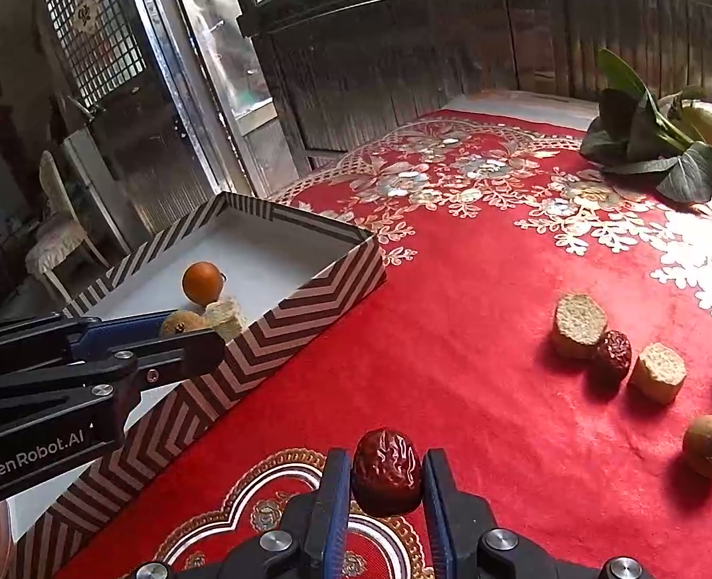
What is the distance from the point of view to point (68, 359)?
14.9 centimetres

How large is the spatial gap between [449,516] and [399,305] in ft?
0.59

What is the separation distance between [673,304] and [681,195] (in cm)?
13.1

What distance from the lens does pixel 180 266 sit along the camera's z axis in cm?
37.3

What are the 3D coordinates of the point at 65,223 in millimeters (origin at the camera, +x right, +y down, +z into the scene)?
(-2124, -580, 2449)

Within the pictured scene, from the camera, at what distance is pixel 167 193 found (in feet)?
6.86

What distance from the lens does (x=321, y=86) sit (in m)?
1.03

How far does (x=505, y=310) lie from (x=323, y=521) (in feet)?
0.59

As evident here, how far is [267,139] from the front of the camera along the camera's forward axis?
213.0 cm

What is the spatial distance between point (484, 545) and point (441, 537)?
10 millimetres

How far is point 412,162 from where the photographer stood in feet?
1.37

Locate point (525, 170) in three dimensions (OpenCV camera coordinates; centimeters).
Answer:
(15.6, -11.7, 35.4)

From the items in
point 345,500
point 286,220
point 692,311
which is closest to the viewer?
point 345,500

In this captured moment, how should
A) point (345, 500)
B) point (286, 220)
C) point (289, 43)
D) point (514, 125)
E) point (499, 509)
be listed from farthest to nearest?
point (289, 43)
point (514, 125)
point (286, 220)
point (499, 509)
point (345, 500)

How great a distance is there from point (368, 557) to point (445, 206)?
10.66 inches

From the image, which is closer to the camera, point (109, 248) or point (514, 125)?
point (514, 125)

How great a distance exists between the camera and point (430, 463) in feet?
0.33

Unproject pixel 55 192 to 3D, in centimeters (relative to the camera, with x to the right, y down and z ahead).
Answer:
(-215.4, -80.3, 233.1)

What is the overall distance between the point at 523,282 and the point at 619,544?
163 millimetres

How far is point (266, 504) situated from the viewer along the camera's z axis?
0.17 m

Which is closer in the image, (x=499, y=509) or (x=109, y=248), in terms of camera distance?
(x=499, y=509)

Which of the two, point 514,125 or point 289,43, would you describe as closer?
point 514,125

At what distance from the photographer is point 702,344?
0.17 metres
